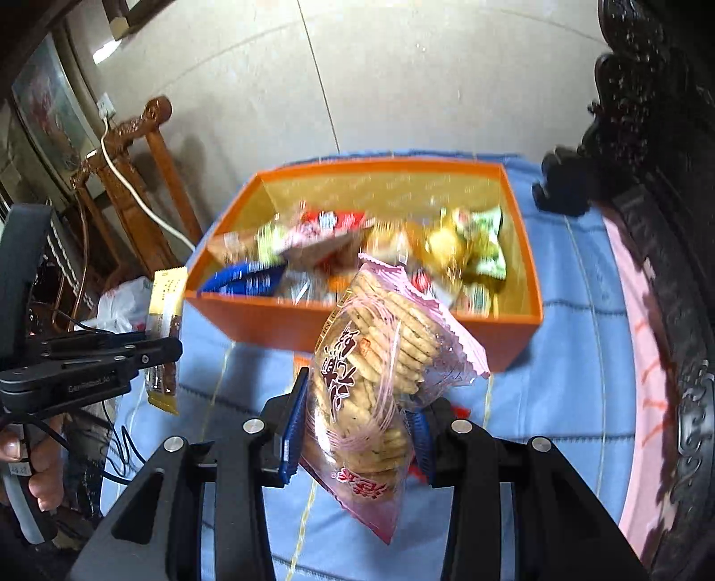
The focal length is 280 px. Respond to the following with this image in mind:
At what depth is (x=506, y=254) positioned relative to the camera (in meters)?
0.256

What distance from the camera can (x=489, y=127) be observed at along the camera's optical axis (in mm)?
351

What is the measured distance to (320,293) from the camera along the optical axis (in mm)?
276

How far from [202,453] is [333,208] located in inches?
14.13

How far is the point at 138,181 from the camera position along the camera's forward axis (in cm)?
45.4

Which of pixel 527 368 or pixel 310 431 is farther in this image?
pixel 527 368

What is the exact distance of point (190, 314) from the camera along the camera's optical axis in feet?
1.230

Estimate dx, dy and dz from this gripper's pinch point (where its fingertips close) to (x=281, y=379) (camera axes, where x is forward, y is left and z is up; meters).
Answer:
(0.163, 0.086, -0.050)

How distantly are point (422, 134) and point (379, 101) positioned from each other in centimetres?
9.4

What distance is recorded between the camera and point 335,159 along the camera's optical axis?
1.613 ft

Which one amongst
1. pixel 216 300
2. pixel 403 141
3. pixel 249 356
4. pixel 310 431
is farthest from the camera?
pixel 403 141

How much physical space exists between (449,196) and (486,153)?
0.186 meters

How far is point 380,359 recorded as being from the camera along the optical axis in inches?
3.36

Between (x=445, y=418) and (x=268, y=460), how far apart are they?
0.055 metres

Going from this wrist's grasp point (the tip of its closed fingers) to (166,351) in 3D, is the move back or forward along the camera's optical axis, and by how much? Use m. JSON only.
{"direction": "forward", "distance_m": 0.025}

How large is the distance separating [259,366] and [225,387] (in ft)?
0.179

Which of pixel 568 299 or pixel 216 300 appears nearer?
pixel 216 300

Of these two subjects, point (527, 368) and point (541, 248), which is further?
point (541, 248)

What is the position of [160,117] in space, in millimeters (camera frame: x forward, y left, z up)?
(307, 351, 329)

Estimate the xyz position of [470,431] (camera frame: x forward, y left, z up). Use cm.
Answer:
(6.8, -3.2, -3.7)

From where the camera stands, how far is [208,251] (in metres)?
0.272

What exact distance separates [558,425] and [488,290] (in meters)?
0.162

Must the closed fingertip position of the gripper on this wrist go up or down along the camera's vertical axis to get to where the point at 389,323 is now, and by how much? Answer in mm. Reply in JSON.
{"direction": "up", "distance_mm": 30}

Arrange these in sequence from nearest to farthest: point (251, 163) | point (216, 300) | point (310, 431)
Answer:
point (310, 431) < point (216, 300) < point (251, 163)

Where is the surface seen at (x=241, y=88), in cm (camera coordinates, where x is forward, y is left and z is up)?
(37.2, 22.4, 41.0)

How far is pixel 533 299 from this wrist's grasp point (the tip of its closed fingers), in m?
0.142

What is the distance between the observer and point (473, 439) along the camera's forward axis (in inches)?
2.56
